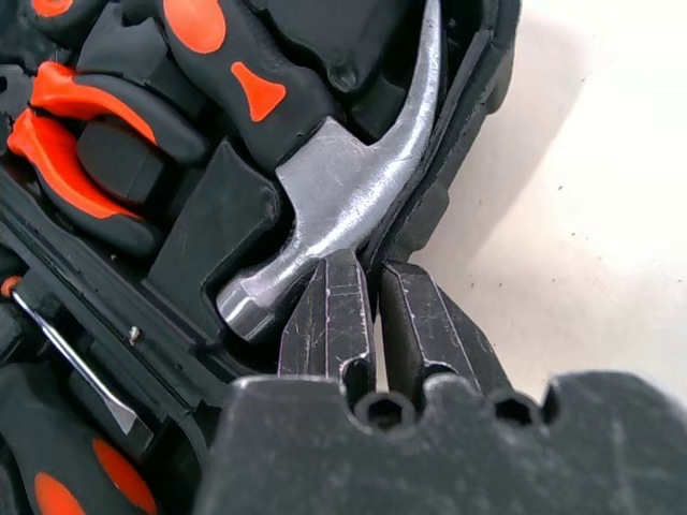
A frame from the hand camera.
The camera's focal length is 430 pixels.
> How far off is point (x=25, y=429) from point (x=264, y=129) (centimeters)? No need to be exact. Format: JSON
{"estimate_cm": 13}
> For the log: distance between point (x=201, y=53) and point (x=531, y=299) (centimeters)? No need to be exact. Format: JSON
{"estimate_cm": 12}
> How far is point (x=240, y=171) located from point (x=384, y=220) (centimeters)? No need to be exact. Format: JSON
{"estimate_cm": 4}
